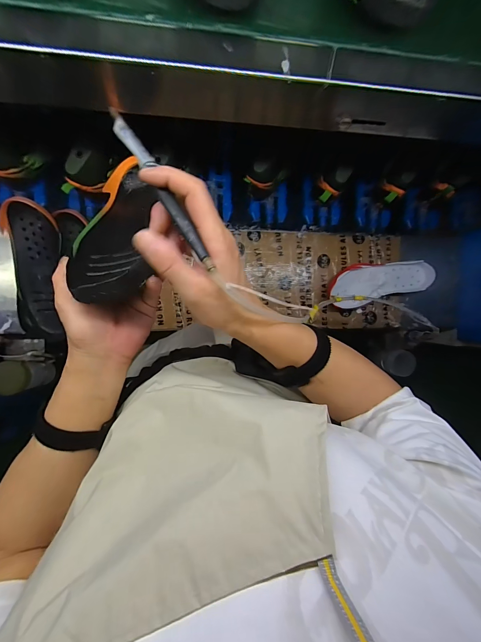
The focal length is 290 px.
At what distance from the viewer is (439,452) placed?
0.243m

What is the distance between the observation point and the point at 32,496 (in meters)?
0.296

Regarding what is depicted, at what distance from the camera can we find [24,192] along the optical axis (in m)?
0.626

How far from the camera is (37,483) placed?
11.73 inches

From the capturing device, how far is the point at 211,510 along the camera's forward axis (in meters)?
0.188

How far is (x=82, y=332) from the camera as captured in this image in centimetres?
29.4

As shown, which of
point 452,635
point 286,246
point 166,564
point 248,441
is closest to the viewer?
point 452,635

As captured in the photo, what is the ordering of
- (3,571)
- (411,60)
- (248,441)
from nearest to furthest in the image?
(248,441), (3,571), (411,60)

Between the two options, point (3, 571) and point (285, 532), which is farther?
point (3, 571)

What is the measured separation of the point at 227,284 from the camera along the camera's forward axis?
9.42 inches

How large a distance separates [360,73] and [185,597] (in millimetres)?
472

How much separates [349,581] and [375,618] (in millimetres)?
17

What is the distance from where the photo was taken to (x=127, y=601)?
0.530 ft

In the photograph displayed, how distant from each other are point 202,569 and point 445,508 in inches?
6.26

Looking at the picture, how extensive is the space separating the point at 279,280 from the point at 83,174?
44.9cm

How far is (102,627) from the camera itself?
0.156 metres

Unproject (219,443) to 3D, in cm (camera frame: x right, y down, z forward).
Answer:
(-1.7, 10.1, 24.1)

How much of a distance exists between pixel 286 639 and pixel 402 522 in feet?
0.301

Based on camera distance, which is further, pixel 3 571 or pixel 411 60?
pixel 411 60

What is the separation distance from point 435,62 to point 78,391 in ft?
1.691

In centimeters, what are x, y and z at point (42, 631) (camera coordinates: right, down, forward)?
(-11.1, 17.4, 16.3)

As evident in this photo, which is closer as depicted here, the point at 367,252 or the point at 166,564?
the point at 166,564

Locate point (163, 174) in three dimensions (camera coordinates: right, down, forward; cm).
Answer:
(-6.0, -11.4, 22.7)
